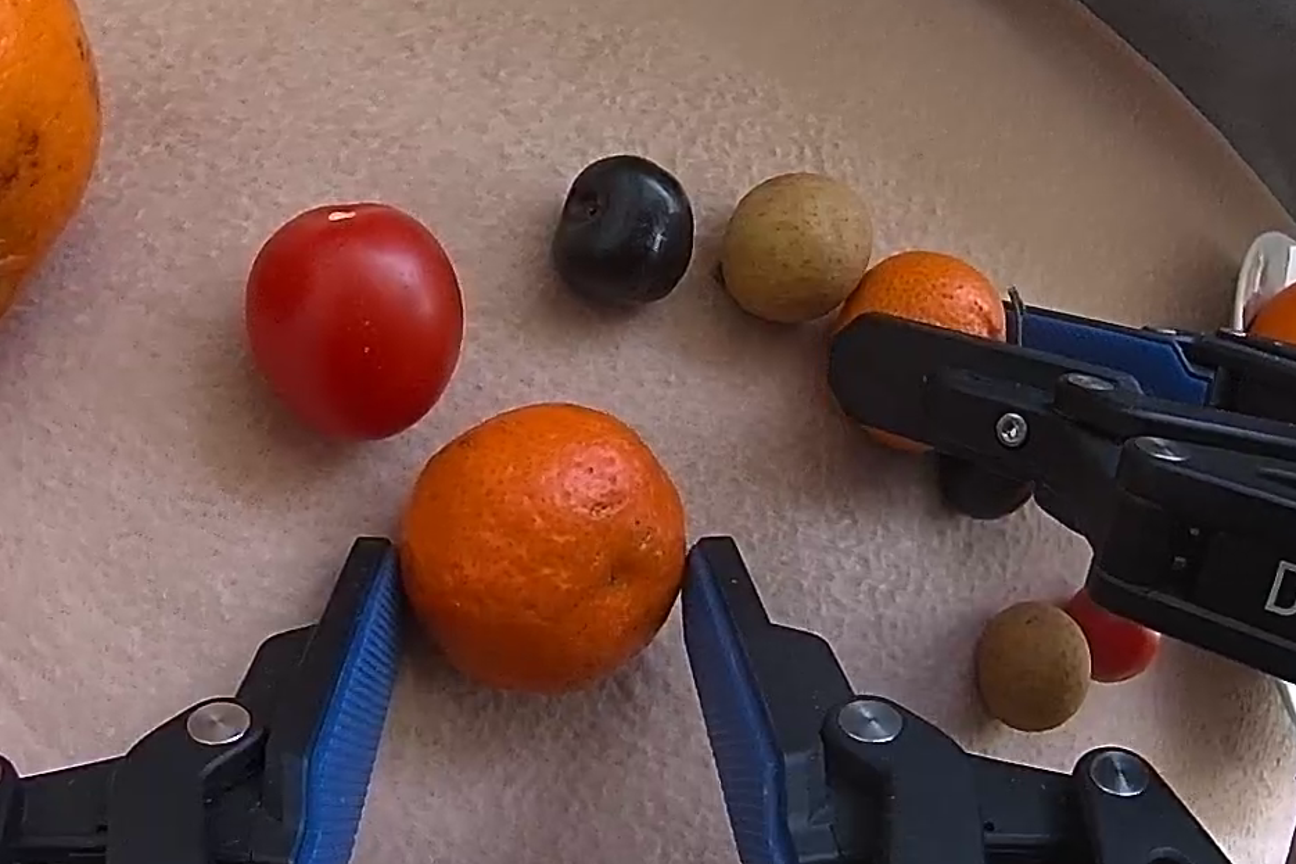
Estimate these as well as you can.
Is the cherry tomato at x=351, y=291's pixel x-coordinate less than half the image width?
yes
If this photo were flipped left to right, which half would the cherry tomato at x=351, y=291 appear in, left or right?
right
